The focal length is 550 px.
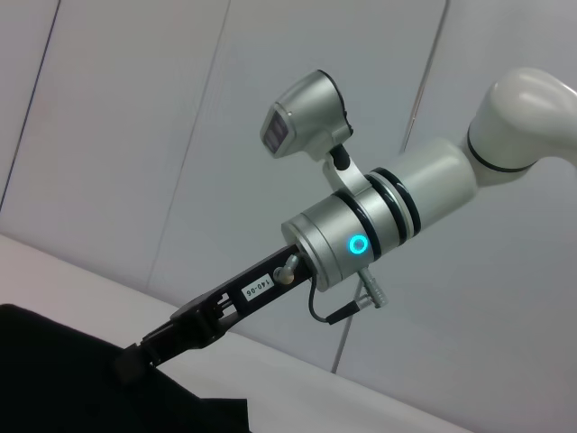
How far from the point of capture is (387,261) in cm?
86.1

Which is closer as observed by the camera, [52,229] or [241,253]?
[241,253]

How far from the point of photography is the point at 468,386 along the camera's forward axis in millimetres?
815

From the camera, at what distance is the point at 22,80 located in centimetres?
109.5

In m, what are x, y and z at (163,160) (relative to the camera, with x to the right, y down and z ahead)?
(-0.218, -0.111, 1.013)

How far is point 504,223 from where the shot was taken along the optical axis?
804 millimetres

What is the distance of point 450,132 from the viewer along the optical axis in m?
0.835

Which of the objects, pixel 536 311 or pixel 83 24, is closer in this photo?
pixel 536 311

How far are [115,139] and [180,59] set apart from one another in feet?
0.643

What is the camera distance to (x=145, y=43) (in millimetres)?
1036

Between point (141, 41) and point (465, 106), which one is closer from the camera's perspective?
point (465, 106)

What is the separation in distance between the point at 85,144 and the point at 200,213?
28.7 cm

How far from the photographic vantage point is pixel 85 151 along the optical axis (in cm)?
107.5

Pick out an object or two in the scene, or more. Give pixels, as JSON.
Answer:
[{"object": "black shirt", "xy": [73, 380]}]

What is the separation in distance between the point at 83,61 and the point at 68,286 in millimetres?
460

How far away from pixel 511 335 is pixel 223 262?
0.473 metres

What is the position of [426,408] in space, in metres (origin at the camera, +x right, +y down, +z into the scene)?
(0.218, 0.283, 0.832)

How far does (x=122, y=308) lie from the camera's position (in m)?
0.867
